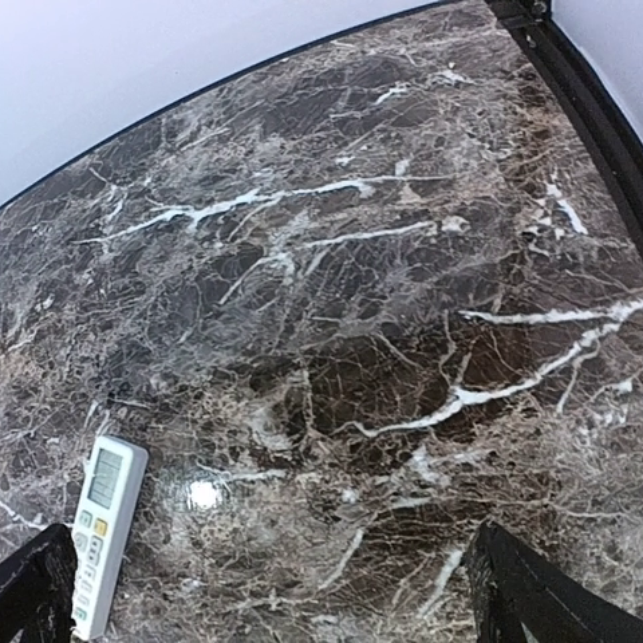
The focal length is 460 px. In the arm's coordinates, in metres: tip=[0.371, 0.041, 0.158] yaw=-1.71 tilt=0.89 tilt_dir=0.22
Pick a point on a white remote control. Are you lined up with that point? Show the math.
White remote control: at (117, 462)
Spot straight below the gripper: (386, 516)
Offset right in the picture ≈ -0.168 m
Offset up in the picture ≈ 0.031 m
Picture right, in the arm's axes = (cos(yaw), sin(yaw)) = (cos(-1.71), sin(-1.71)) = (-0.139, -0.990)
Picture up, in the arm's axes = (-sin(yaw), cos(yaw)) = (0.990, -0.139)
Move = offset right × picture right + offset up × picture up = -0.168 × (-0.139, -0.990) + 0.031 × (0.990, -0.139) = (0.054, 0.162) m
Target = tip + move = (0.371, 0.041) + (0.054, 0.162) = (0.425, 0.203) m
Length of the move = √(0.054² + 0.162²) = 0.171 m
Lined up (within 0.02 m)? 0.171 ≥ 0.02, so no
